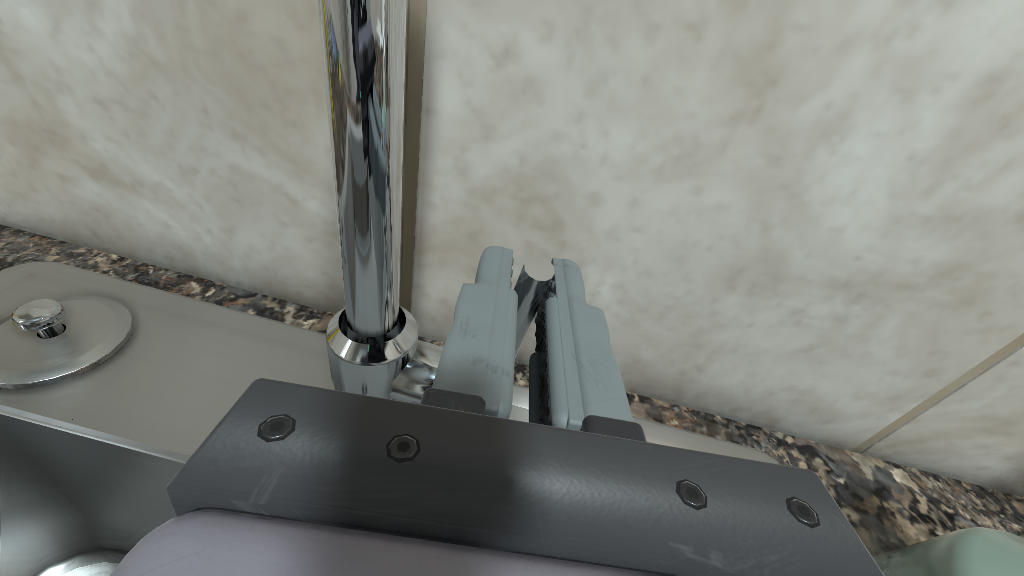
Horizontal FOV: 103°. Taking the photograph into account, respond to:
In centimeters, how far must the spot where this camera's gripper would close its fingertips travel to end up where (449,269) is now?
11.4

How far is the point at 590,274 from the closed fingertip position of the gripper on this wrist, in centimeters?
9.8

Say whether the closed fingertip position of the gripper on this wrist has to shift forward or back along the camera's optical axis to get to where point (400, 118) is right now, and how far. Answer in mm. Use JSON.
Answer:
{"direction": "back", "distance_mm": 24}

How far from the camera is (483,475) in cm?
5.7

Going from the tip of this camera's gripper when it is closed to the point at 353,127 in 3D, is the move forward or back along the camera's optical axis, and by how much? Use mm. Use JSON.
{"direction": "back", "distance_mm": 31}

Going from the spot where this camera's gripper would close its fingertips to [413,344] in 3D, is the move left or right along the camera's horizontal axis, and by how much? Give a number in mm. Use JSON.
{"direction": "left", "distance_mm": 52}

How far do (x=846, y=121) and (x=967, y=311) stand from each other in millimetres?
137

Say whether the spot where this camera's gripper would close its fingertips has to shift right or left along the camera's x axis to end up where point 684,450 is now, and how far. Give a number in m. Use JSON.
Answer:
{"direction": "right", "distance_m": 0.024}

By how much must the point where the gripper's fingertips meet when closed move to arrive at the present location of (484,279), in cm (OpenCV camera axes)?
(-1.3, -0.2, -3.0)

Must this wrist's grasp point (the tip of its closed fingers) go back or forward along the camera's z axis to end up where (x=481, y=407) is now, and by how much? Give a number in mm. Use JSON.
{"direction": "back", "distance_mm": 75}

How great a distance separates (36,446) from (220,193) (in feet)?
0.552

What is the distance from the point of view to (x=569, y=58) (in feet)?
0.574

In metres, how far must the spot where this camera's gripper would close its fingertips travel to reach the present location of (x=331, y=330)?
0.095

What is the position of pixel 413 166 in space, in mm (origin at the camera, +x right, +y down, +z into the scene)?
(-53, -65, 219)

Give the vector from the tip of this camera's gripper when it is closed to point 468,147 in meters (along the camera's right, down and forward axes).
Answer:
(-0.027, -0.070, 0.053)

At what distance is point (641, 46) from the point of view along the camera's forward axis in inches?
6.61

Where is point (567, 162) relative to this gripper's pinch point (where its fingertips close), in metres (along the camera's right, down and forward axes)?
(0.023, -0.061, 0.050)

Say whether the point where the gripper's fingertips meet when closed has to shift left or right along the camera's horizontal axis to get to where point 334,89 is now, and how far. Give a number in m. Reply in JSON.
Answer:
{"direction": "left", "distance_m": 0.056}

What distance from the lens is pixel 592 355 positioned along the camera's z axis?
0.101 meters

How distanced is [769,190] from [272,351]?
0.297 m
